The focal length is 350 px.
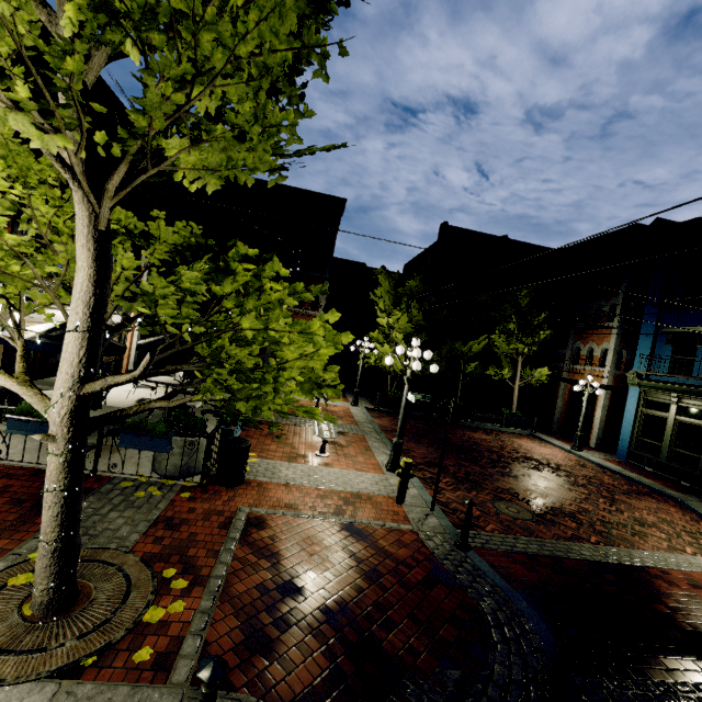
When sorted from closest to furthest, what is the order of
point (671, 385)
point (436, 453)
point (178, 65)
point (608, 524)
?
1. point (178, 65)
2. point (608, 524)
3. point (436, 453)
4. point (671, 385)

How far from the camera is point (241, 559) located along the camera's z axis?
16.3ft

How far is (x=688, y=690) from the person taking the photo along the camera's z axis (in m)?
4.22

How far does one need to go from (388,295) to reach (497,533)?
14021 mm

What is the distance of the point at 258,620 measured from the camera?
4.01m

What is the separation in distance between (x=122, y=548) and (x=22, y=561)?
3.34 feet

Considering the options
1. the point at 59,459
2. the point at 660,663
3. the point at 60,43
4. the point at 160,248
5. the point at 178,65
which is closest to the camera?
the point at 60,43

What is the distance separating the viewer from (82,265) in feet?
10.0

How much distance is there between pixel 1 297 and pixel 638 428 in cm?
2170

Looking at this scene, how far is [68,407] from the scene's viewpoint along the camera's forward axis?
3225mm

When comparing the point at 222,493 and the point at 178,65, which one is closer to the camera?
the point at 178,65

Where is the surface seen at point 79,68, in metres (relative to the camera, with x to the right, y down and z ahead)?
(-1.64, -1.71, 2.12)

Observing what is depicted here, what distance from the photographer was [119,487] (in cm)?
629

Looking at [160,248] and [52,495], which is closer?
[52,495]

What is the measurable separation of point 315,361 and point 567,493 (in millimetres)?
11183

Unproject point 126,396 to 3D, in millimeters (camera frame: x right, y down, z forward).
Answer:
(-7948, 1613, 12438)

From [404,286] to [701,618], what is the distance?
52.9 feet

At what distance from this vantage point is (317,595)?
4.54 meters

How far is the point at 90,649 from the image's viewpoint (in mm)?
3305

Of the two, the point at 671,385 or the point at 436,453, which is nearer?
the point at 436,453

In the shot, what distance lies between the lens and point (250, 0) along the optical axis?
2.25m

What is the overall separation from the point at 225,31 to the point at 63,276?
2.73 meters

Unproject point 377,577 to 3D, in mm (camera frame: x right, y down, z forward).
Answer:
(392, 3302, 5117)
